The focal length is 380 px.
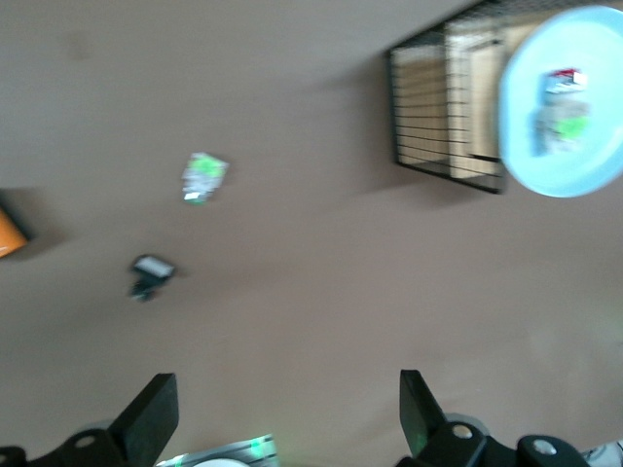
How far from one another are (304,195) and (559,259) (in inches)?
18.49

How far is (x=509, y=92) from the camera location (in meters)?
0.38

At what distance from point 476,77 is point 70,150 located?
0.49m

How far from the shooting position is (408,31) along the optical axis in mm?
507

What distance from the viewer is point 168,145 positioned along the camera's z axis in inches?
19.69

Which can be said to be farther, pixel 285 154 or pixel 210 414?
pixel 210 414

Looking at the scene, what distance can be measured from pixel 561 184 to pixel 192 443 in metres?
0.68

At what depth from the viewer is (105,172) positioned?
0.50m

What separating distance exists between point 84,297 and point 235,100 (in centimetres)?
35.5

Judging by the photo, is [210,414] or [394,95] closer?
[394,95]

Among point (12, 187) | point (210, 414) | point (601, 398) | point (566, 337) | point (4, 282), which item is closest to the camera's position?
point (12, 187)

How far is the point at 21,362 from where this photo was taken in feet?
1.82

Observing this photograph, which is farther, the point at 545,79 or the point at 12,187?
the point at 12,187

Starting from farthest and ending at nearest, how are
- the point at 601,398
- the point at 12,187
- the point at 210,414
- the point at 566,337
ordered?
the point at 601,398
the point at 566,337
the point at 210,414
the point at 12,187

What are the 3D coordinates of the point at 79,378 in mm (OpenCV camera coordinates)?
(-364, 219, 579)

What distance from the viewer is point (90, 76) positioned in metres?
0.46

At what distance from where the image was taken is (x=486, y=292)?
25.75 inches

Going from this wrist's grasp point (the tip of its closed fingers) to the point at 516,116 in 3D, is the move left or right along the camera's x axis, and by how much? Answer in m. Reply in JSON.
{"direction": "right", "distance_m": 0.220}

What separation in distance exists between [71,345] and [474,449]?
0.63 metres

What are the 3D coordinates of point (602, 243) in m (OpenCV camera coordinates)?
(0.510, 0.011, 0.664)

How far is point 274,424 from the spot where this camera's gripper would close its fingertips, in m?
0.57

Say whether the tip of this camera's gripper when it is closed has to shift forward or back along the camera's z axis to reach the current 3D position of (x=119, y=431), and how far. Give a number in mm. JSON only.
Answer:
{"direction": "back", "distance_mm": 51}

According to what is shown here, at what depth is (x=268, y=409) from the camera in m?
0.65

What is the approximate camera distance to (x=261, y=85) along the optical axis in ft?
1.63

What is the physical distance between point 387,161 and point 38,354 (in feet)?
1.94

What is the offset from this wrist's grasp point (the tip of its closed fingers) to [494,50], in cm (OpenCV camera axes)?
(19.0, -24.9, 20.7)

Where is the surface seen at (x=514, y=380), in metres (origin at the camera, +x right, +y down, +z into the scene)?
(0.388, 0.279, 0.727)
